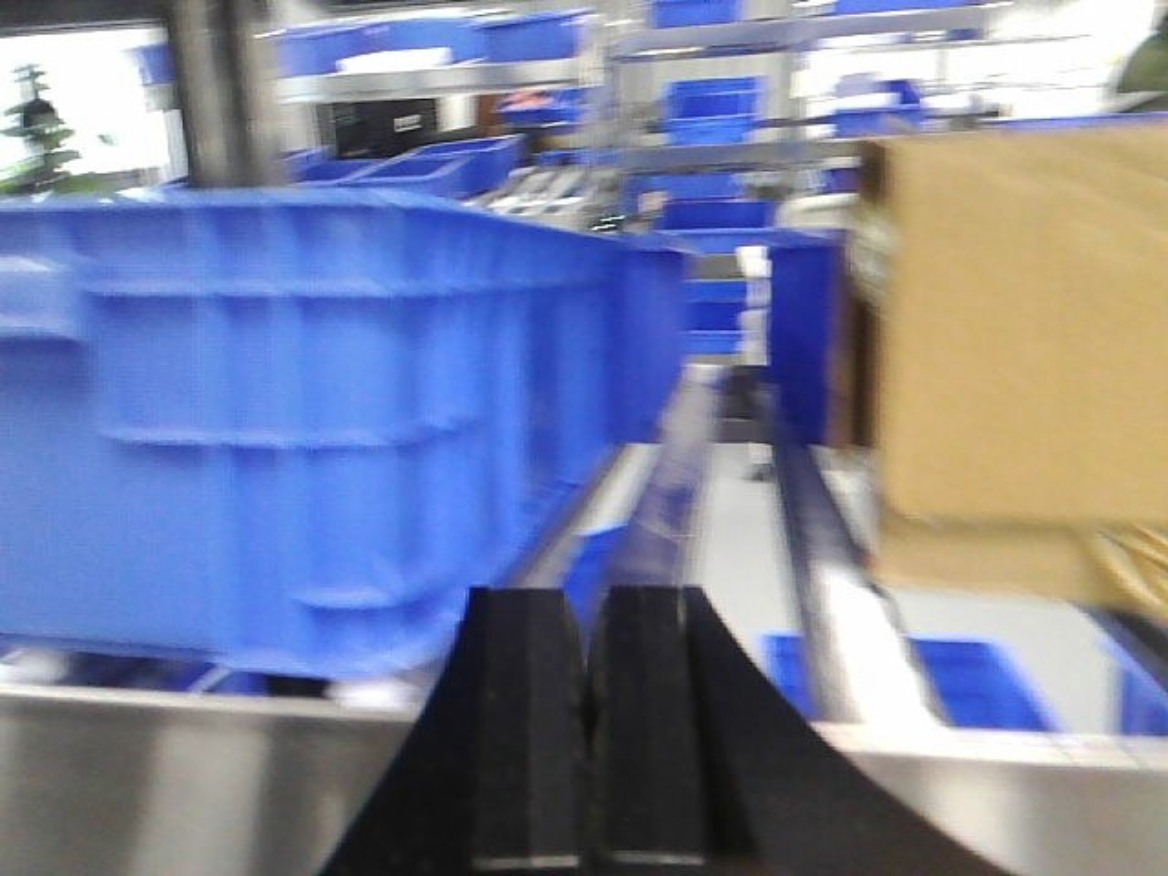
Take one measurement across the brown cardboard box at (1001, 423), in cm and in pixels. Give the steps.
Real span ≈ 18.8 cm
Edge pixels: (1001, 132), (1001, 586)
Apparent span = 586 - 132 = 454 px
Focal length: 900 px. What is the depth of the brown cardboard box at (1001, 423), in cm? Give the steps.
Depth = focal length · real span / apparent span = 900 · 18.8 / 454 = 37.3 cm
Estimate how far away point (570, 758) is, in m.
0.082
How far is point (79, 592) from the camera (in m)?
0.333
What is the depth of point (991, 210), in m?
0.361
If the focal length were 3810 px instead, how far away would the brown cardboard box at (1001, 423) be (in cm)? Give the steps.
Depth = focal length · real span / apparent span = 3810 · 18.8 / 454 = 157.8 cm
